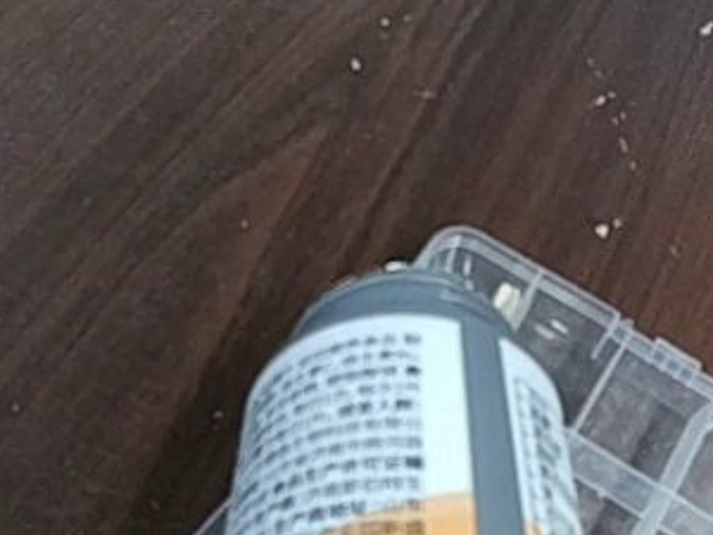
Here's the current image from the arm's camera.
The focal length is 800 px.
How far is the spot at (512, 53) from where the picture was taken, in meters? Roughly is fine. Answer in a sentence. From where the picture was taken, the spot at (512, 53) is about 0.25 meters away.
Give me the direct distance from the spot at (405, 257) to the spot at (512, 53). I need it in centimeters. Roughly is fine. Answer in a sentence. distance from the spot at (405, 257) to the spot at (512, 53) is roughly 9 centimeters
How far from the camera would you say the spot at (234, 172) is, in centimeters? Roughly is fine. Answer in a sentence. In camera coordinates, the spot at (234, 172) has a depth of 22 centimeters.
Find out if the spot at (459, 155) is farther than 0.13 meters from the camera yes
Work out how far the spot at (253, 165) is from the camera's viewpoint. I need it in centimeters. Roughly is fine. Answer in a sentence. Relative to the camera, the spot at (253, 165) sits at a depth of 22 centimeters.
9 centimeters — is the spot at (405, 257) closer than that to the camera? no
